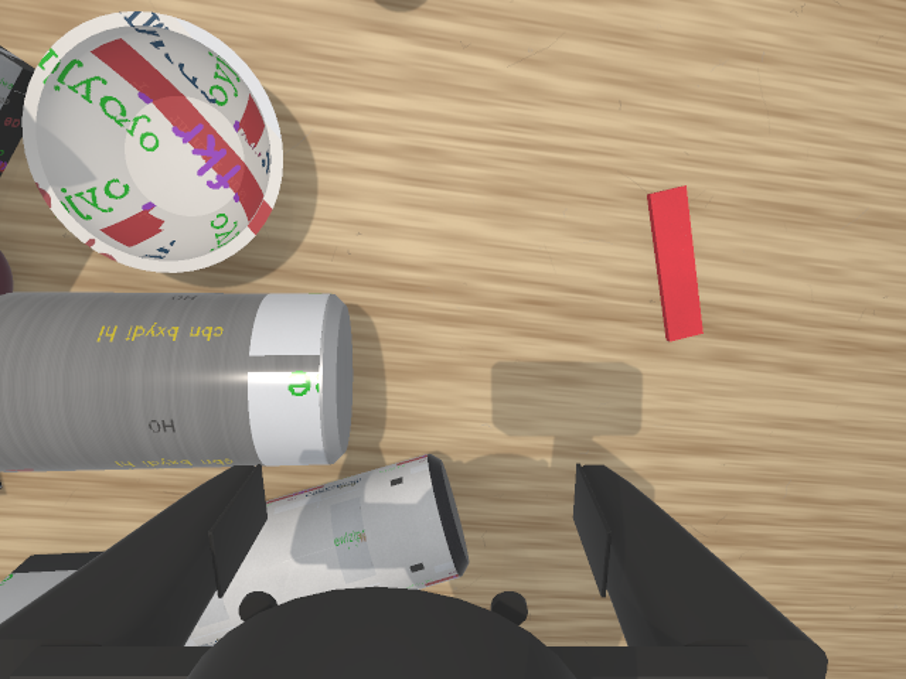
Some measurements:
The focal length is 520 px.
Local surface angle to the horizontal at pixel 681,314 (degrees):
0
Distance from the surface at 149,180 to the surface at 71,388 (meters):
0.089
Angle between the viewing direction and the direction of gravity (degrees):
14
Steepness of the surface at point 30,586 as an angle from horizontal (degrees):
90
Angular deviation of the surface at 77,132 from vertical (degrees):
35
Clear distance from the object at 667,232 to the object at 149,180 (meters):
0.154
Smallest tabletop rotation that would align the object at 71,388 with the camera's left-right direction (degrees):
1
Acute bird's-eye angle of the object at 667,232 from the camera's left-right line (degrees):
77
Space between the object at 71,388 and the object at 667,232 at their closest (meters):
0.140
